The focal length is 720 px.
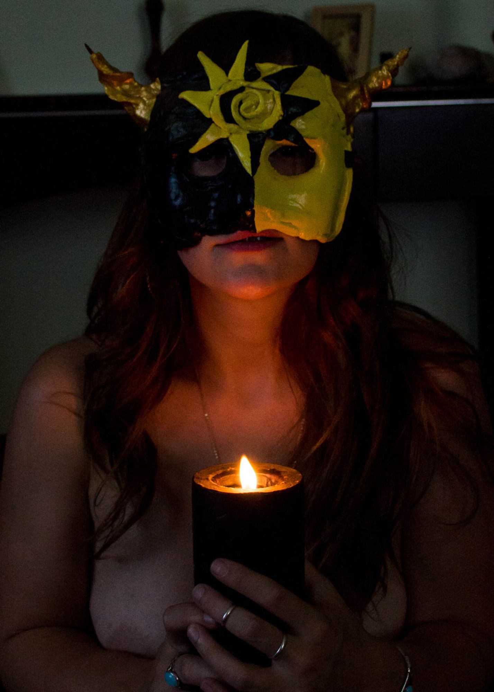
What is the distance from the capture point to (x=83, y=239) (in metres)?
2.19

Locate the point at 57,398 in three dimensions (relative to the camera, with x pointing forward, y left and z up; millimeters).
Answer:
(1047, 277, -77)

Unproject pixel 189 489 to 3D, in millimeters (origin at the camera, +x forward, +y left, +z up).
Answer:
(1021, 83, -205)

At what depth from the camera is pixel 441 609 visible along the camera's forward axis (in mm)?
961

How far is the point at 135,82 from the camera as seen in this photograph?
101 centimetres

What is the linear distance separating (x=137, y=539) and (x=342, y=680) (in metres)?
0.40

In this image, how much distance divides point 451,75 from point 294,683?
1.61 meters

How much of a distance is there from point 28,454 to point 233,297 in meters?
0.37

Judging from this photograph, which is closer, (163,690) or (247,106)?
(163,690)

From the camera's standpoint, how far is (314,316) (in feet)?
3.64

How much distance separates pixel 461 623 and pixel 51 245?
1.66 m

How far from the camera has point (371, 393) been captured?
1.02m

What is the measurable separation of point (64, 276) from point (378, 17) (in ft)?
3.88

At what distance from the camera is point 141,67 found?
2006 mm

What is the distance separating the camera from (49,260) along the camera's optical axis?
86.0 inches

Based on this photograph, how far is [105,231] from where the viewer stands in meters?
2.19

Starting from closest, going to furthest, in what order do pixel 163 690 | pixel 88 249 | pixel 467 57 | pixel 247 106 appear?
pixel 163 690 → pixel 247 106 → pixel 467 57 → pixel 88 249

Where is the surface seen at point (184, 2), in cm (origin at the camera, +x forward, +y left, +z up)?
(200, 17, 96)

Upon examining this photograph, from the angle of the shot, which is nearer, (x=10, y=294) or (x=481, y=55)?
(x=481, y=55)

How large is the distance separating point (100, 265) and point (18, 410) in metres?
0.26

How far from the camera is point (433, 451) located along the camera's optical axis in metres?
1.02

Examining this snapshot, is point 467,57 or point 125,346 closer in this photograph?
point 125,346

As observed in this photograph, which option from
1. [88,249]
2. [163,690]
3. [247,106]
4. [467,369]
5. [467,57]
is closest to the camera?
[163,690]
